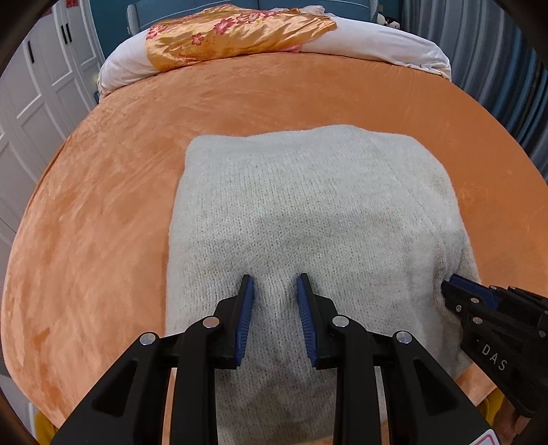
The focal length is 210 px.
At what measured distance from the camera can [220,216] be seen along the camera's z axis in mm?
125

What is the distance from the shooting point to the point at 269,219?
0.12 meters

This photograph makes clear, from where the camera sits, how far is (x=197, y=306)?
0.331 ft

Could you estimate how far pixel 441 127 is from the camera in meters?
0.30

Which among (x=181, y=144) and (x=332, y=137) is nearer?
(x=332, y=137)

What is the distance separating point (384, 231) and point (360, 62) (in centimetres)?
76.0

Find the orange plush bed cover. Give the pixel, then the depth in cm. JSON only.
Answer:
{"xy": [103, 223], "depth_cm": 20.4}

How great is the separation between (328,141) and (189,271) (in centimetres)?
14.0

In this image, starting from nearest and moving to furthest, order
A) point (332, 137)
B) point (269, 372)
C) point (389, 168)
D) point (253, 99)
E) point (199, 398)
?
point (199, 398) → point (269, 372) → point (389, 168) → point (332, 137) → point (253, 99)

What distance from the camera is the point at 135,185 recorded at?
0.23 m

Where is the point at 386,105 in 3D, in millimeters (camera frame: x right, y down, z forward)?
(218, -245, 322)

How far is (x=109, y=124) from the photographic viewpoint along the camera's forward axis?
0.38 meters

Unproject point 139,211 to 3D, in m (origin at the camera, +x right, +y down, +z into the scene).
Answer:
(-0.158, -0.022, 0.209)

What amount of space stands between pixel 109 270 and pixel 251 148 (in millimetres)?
191

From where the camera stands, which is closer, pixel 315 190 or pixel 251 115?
pixel 315 190

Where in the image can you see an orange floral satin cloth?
(233, 34)

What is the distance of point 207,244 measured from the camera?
117 millimetres

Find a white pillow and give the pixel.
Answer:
[377,45]

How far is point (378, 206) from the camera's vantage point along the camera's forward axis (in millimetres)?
123

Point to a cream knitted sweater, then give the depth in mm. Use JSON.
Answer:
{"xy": [308, 205], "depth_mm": 125}
